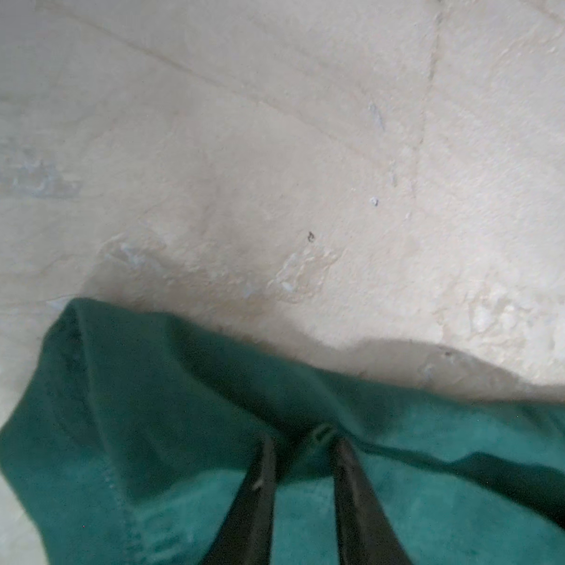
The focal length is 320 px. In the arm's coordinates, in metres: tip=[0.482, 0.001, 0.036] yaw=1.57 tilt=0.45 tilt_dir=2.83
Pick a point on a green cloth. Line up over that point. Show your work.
Green cloth: at (457, 489)
Spot straight below the gripper: (303, 456)
Gap right in the image ≈ 0.054 m
Gap up in the image ≈ -0.018 m
Image right, in the arm's axes = (cos(yaw), sin(yaw)) = (cos(1.57), sin(1.57)) = (0.001, 1.000)
Image up, in the arm's axes = (-sin(yaw), cos(yaw)) = (-1.000, 0.001)
Move = gap right × image right + gap up × image up = 0.054 × (0.001, 1.000) + (-0.018) × (-1.000, 0.001) = (0.018, 0.054) m
Goal = tip + move = (0.482, 0.001) + (0.018, 0.054) = (0.500, 0.055) m
Distance to move = √(0.018² + 0.054²) = 0.057 m
Lined up already (within 0.02 m)? 0.057 ≥ 0.02, so no
